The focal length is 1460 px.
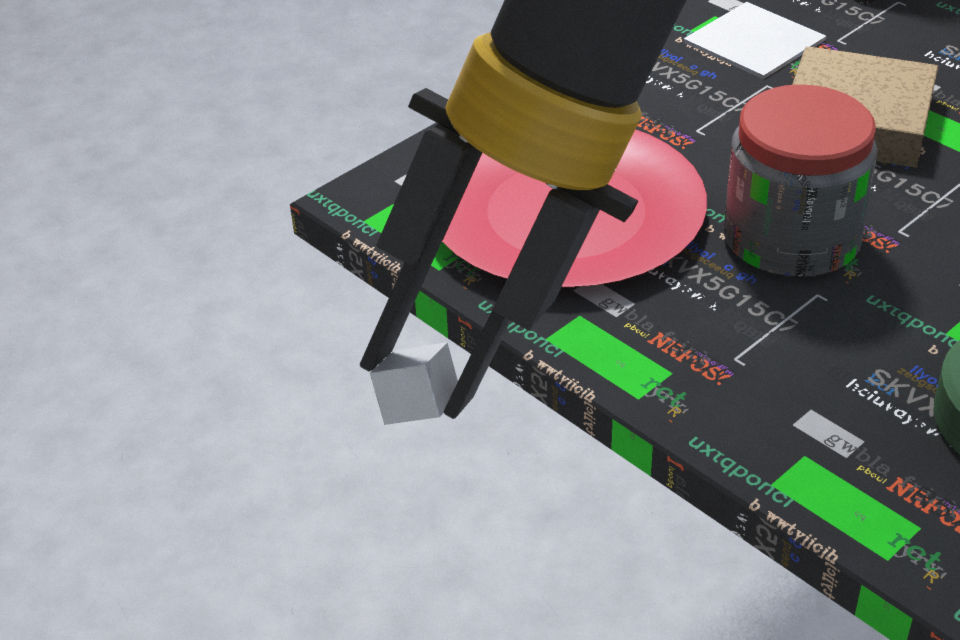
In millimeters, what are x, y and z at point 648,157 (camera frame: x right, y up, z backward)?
(118, 114, -1024)

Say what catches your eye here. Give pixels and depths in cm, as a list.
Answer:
- block [414, 383]: 55.5 cm
- tile [754, 40]: 115.1 cm

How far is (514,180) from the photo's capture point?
102.2 cm

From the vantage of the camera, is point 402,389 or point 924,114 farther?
point 924,114

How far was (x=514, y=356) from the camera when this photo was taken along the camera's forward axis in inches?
35.38

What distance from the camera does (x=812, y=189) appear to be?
0.89 metres

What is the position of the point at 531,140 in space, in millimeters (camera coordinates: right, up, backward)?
(17, 60, -491)

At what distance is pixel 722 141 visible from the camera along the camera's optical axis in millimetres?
1056

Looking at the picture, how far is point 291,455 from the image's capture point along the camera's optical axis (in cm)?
191.3

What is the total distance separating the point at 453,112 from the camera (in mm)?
508

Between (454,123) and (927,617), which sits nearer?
(454,123)

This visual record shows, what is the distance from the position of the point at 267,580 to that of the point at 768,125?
41.49 inches

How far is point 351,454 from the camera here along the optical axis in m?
1.91

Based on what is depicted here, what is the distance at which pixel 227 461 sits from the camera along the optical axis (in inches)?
75.16

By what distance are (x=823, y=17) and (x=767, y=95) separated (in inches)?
11.47

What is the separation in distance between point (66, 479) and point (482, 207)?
1.08m

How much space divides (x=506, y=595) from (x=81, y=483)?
1.899ft

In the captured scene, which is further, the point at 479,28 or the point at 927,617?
the point at 479,28
